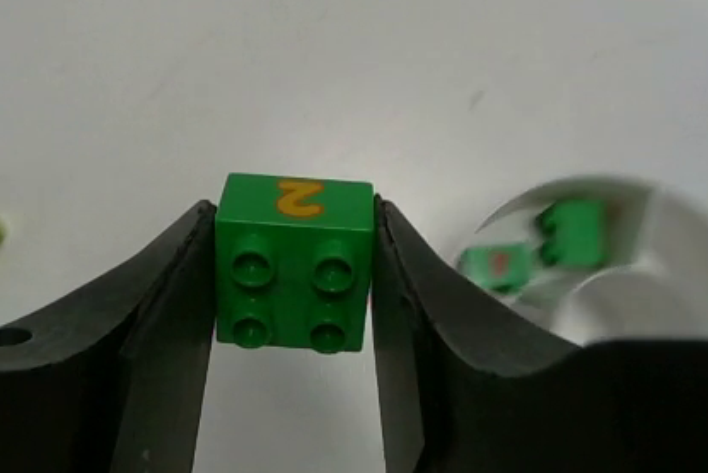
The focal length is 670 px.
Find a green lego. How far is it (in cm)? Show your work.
Position in the image: (292, 234)
Endpoints: (285, 345), (298, 178)
Span in pixels = √((298 - 285)² + (345 - 178)²) = 168 px
Actual span ≈ 3.4 cm
Depth = focal length · actual span / span in pixels = 670 · 3.4 / 168 = 13.6 cm
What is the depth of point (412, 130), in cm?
40.3
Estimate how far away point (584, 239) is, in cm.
32.4
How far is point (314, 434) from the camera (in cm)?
36.0
